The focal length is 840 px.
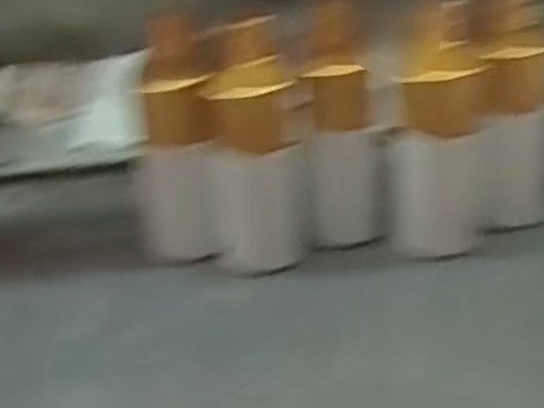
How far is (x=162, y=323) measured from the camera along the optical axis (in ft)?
1.818

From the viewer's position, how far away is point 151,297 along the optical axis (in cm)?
57.8

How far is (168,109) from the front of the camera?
547mm

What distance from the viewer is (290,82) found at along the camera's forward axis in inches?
21.64

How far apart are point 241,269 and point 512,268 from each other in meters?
0.186

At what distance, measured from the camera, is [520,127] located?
56.1 centimetres

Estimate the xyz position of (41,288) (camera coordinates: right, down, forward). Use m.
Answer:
(-0.165, 0.060, 0.603)

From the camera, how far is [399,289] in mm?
573

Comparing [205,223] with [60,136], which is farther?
[60,136]

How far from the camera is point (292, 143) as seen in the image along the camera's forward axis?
1.859 ft

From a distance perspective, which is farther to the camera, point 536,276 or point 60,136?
point 60,136

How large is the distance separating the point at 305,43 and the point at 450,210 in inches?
6.00

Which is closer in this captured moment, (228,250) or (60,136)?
(228,250)

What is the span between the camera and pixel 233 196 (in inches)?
22.48

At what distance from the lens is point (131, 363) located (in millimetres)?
522

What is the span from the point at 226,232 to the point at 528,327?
0.206 metres

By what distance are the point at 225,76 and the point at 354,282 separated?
0.168 m

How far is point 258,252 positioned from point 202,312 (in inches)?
2.38

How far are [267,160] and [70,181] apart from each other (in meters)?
0.274

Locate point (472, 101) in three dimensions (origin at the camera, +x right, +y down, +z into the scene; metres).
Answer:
(0.132, -0.068, 0.554)

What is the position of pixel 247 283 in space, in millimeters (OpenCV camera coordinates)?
(-17, 55, 588)
